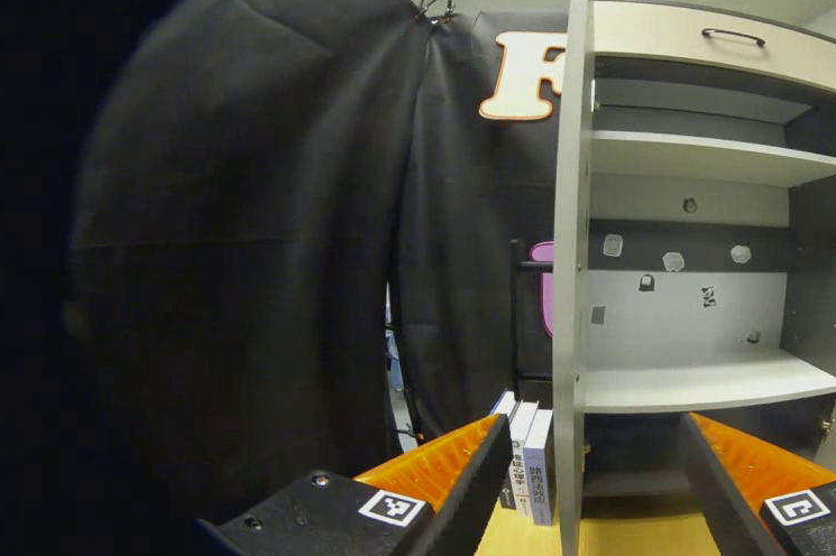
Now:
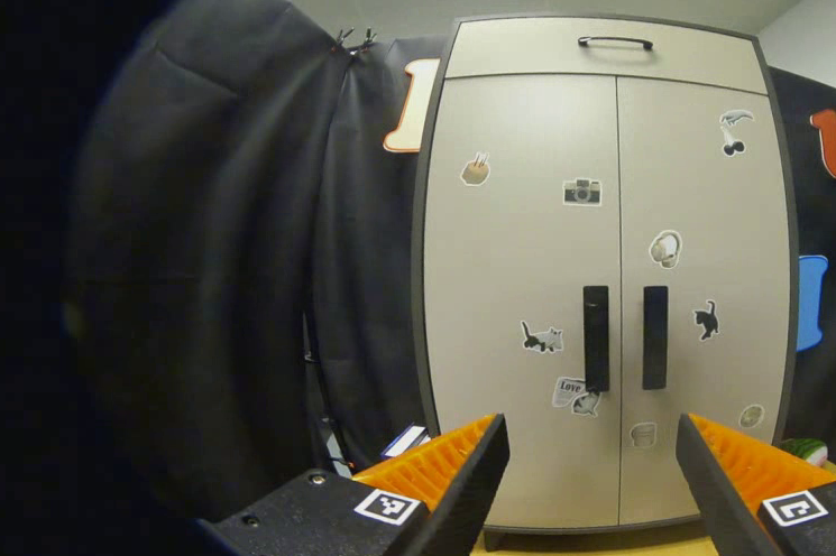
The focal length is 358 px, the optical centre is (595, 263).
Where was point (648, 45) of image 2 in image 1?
[760, 42]
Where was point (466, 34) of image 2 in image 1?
[600, 13]
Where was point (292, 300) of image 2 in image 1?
[378, 264]
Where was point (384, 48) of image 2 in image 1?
[469, 19]
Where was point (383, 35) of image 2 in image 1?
[464, 6]
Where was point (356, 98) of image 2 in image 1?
[441, 65]
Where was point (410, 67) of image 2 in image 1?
[501, 39]
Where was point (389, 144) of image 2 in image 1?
[487, 111]
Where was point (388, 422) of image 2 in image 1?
[466, 389]
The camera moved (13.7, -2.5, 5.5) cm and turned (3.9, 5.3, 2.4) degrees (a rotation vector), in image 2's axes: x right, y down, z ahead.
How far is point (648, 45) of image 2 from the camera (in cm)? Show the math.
Match in image 1: (760, 42)
Lens distortion: too large to triangulate
Depth by eye ≈ 43.4 cm
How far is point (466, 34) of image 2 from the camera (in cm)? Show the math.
Match in image 1: (600, 13)
Lens distortion: too large to triangulate
Depth by eye ≈ 43.0 cm
